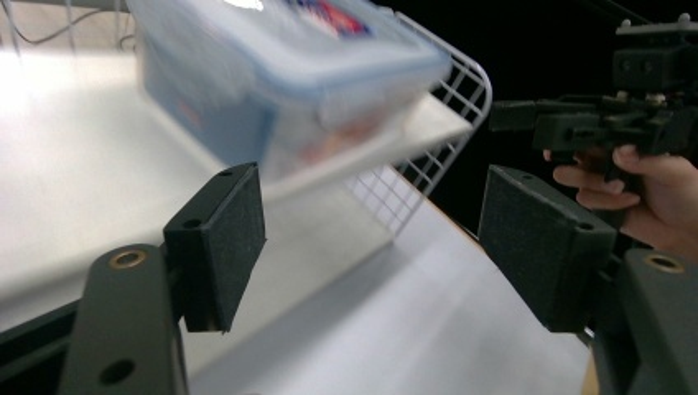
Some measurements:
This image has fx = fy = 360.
Which would the camera see as farther away: point (x=221, y=320) or point (x=667, y=204)?
(a) point (x=667, y=204)
(b) point (x=221, y=320)
Answer:
a
Tell me whether point (x=565, y=341) is closer to the camera than point (x=410, y=336).
(a) Yes
(b) No
Answer:
b
Looking at this photo, what's the depth of point (x=379, y=356)?
(a) 37.2 cm
(b) 74.1 cm
(c) 18.7 cm
Answer:
a
Depth of point (x=565, y=364) from the viewer?
(a) 116.2 cm
(b) 181.3 cm
(c) 47.7 cm
(d) 74.5 cm
Answer:
c
How far does the camera sit from point (x=460, y=302)?
(a) 6.2 cm
(b) 47.6 cm
(c) 24.1 cm
(d) 12.2 cm
Answer:
b
